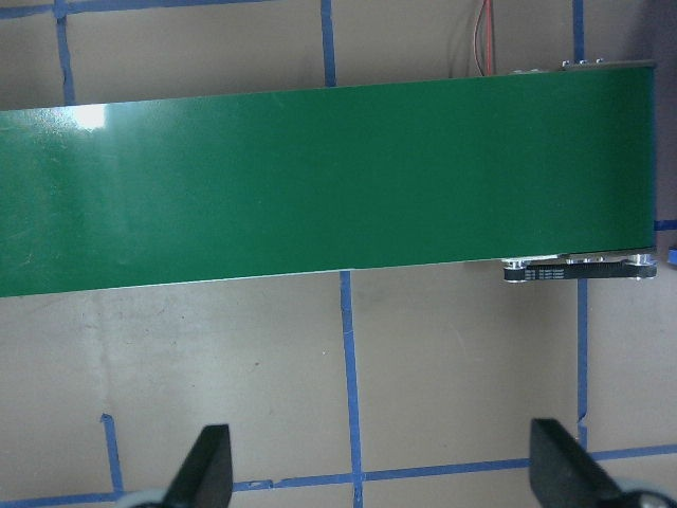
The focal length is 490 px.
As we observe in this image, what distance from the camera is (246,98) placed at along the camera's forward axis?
390 millimetres

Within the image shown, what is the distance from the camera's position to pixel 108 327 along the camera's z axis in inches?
18.95

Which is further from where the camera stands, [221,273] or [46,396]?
[46,396]

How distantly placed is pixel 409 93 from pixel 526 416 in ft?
1.134

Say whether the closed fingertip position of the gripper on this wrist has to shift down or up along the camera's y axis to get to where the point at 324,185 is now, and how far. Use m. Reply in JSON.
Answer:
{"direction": "up", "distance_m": 0.113}

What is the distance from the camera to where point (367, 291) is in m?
0.485

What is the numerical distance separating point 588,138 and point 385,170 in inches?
6.70

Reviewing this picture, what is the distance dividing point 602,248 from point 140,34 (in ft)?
1.478

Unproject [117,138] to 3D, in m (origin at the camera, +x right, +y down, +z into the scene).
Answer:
(-0.178, -0.093, 0.394)

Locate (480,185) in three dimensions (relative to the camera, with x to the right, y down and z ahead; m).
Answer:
(0.115, -0.056, 0.405)

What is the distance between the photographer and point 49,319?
478 millimetres

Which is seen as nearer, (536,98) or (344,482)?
(536,98)

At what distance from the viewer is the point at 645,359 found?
504 millimetres

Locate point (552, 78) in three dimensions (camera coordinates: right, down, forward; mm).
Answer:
(170, -141, 395)

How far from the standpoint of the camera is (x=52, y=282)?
0.405 meters

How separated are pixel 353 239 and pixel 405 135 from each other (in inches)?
3.68

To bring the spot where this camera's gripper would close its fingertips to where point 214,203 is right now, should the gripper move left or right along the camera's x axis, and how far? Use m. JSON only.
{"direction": "left", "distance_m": 0.115}

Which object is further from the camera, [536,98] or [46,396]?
[46,396]

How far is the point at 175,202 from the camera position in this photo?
15.79 inches

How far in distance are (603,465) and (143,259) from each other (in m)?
0.505

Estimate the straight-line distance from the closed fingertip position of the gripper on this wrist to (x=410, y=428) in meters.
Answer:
0.371

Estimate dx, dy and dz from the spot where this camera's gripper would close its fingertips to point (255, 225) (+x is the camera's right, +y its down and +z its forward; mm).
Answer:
(-82, -81, 244)

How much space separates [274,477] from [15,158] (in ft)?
1.251

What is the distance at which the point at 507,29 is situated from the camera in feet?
1.503

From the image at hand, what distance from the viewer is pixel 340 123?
394 millimetres
